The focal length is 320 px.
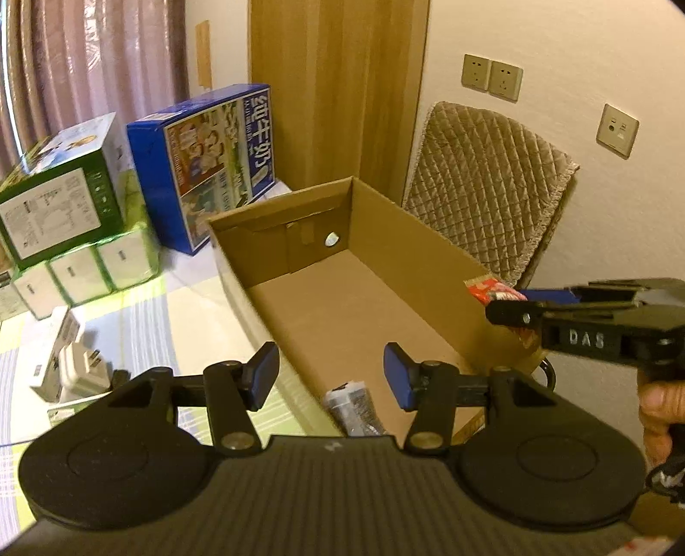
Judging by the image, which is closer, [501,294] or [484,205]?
[501,294]

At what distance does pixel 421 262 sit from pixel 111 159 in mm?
445

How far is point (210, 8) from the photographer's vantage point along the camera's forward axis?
0.60m

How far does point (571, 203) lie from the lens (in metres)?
0.58

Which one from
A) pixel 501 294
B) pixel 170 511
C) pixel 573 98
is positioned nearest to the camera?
pixel 170 511

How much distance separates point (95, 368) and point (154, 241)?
0.753 ft

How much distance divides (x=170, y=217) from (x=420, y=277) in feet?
1.25

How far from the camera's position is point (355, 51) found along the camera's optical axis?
0.62 meters

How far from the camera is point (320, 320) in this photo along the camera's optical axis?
16.36 inches

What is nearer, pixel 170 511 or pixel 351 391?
pixel 170 511

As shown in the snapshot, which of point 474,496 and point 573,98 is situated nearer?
point 474,496

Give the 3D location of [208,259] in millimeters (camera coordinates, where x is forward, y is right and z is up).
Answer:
(487, -215, 29)

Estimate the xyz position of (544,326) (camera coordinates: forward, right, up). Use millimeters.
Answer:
(145, 107, -26)

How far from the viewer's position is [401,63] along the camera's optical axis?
0.71 metres

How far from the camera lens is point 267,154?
24.06 inches

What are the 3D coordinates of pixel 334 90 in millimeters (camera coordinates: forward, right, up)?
(664, -17, 440)

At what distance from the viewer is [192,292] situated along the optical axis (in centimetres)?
43.4

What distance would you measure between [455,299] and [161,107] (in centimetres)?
137.0

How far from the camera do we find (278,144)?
2.218 ft

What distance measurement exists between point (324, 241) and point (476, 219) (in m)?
0.46

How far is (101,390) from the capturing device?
0.28m

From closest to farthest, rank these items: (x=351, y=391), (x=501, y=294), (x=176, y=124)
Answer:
(x=501, y=294) < (x=351, y=391) < (x=176, y=124)

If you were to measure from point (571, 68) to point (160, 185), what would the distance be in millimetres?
810
